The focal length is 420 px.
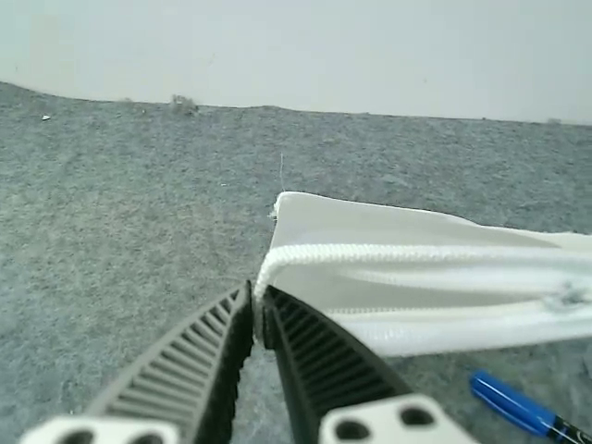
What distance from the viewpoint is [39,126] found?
487 millimetres

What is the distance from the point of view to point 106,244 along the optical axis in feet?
1.18

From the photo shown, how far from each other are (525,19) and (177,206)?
1.277 ft

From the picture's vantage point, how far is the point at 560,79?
450mm

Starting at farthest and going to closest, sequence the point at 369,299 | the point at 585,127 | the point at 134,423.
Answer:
the point at 585,127
the point at 369,299
the point at 134,423

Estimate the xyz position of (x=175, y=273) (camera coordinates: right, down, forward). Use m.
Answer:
(-0.097, 0.038, 0.334)

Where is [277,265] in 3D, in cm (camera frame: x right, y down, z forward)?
(-0.6, 1.3, 14.0)

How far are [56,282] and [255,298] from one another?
26.0 cm

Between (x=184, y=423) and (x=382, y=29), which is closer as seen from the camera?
(x=184, y=423)

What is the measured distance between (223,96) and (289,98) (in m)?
0.09

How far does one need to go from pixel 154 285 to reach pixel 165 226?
6.5cm

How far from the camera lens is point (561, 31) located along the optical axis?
41.7 cm

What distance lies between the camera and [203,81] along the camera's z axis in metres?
0.53

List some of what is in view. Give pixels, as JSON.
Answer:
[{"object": "blue pen", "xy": [512, 405]}]

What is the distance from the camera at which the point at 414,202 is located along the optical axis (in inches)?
15.67

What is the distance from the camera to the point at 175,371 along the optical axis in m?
0.09

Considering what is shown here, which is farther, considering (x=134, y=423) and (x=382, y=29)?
(x=382, y=29)

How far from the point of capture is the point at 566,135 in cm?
45.7
